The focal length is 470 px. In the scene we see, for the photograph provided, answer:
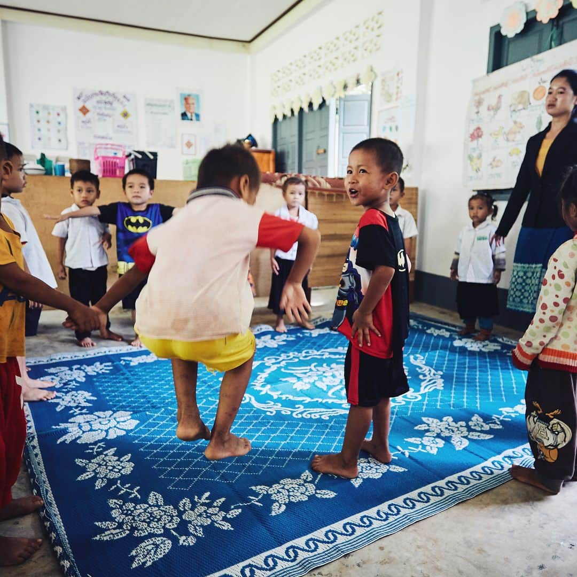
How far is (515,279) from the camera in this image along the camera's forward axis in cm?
279

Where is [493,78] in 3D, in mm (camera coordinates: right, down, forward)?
(1683, -1718, 3838)

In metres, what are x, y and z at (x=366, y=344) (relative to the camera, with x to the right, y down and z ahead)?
(0.24, 0.17, 1.43)

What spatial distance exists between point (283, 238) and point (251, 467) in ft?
2.91

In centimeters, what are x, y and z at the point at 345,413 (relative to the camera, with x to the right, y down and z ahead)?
(25, 55, 207)

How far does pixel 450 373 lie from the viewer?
262 cm

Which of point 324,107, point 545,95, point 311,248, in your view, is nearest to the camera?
point 311,248

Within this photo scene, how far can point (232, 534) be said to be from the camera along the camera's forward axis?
4.15ft

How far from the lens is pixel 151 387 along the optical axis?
2.34 metres

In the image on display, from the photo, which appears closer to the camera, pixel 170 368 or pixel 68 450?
pixel 68 450

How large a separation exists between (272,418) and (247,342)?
826 mm

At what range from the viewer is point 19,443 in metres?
1.33

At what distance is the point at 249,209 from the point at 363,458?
105cm

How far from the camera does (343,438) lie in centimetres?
173

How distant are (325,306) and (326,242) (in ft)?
2.13

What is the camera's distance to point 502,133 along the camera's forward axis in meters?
3.81

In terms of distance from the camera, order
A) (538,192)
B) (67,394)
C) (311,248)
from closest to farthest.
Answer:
(311,248) → (67,394) → (538,192)

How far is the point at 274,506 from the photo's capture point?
139 centimetres

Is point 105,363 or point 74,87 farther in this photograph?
point 74,87

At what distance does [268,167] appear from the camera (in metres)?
7.44

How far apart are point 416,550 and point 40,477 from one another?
1.19 meters

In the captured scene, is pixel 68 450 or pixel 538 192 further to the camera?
pixel 538 192

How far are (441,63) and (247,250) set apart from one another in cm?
412
